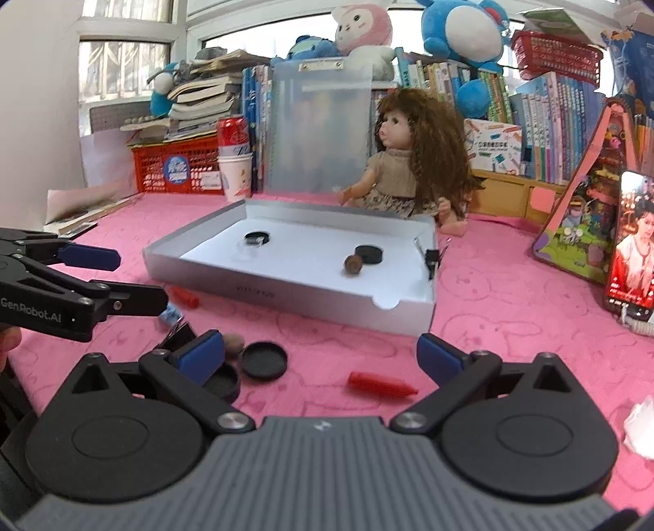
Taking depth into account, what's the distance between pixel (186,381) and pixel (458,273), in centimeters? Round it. approx. 33 cm
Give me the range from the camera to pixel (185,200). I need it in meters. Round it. approx. 0.66 m
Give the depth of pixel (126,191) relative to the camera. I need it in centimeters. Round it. approx. 76 cm
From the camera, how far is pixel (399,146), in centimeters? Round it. approx. 46 cm
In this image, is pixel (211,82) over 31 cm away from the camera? yes
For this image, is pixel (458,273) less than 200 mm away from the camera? no
